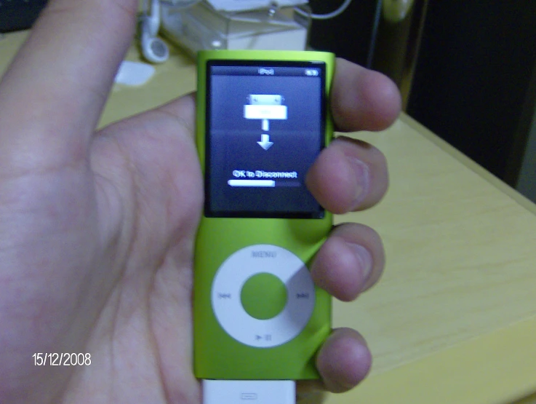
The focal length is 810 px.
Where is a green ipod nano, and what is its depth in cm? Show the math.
Position in the image: (260, 214)
Edge pixels: (254, 377), (263, 51)
Size in pixels = √((263 - 254)² + (377 - 51)²) = 326 px
Actual size ≈ 9.0 cm
Distance = focal length · actual size / size in pixels = 810 · 9.0 / 326 = 22.4 cm
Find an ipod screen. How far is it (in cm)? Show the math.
Position in the image: (263, 137)
Edge pixels: (254, 216), (272, 62)
Size in pixels = √((272 - 254)² + (216 - 62)²) = 155 px
Actual size ≈ 4.3 cm
Distance = focal length · actual size / size in pixels = 810 · 4.3 / 155 = 22.5 cm
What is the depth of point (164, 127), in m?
0.228
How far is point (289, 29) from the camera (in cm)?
33.0
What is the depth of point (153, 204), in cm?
22.3
